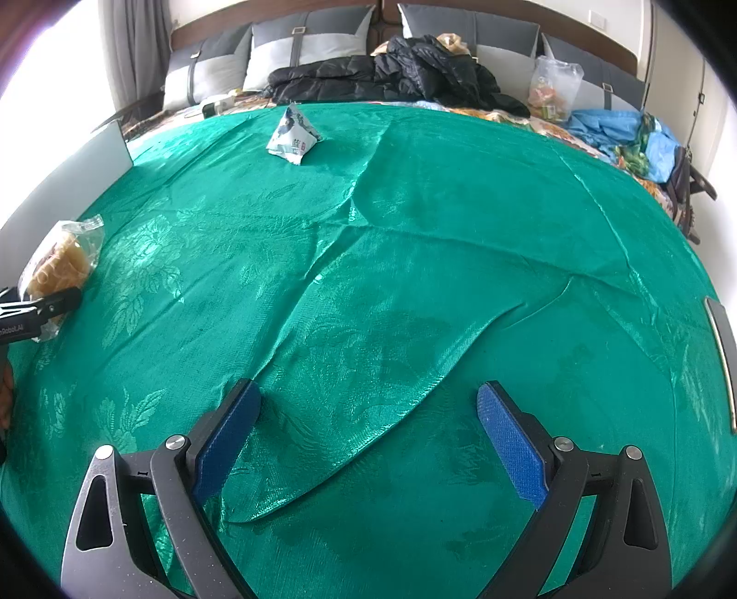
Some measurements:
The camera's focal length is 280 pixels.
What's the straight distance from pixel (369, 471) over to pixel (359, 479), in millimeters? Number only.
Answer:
5
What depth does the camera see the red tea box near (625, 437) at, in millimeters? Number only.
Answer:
not found
